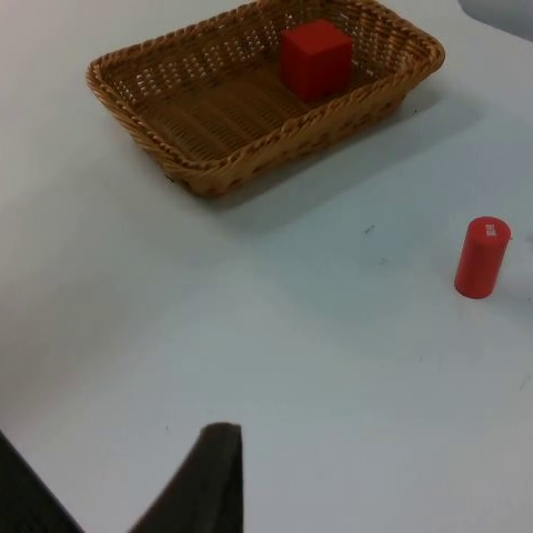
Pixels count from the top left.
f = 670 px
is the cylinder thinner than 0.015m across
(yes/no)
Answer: no
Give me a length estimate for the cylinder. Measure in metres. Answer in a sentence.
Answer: It measures roughly 0.066m.
